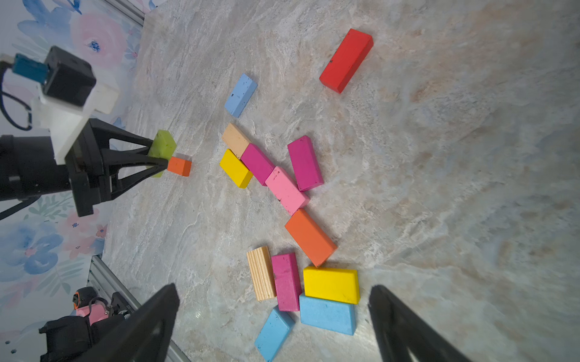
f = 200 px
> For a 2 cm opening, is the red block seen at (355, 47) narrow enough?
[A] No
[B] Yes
[A] No
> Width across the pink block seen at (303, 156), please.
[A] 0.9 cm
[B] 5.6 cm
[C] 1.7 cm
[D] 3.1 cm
[D] 3.1 cm
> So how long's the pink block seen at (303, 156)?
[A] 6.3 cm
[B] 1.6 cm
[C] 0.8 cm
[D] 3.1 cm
[A] 6.3 cm
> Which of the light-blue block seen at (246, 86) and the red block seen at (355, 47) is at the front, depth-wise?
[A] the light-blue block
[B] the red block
[B] the red block
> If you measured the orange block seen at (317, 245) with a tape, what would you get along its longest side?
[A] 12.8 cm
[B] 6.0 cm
[B] 6.0 cm
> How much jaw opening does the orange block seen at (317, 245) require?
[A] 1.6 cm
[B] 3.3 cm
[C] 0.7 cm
[B] 3.3 cm
